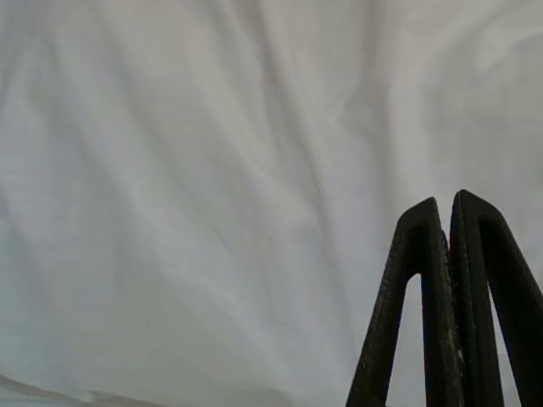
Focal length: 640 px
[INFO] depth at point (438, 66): 14.2 inches
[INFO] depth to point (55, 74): 15.2 inches
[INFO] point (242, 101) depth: 14.5 inches
